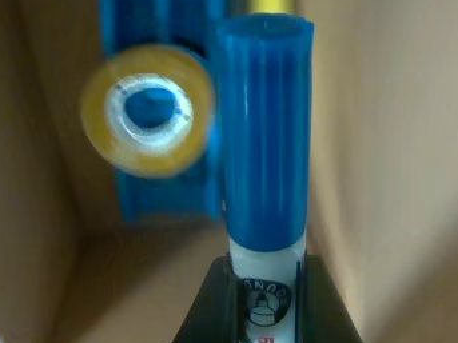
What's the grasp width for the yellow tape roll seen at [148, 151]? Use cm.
My estimate is 5.5 cm.

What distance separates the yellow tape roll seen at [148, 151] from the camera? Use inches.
It's 7.7 in away.

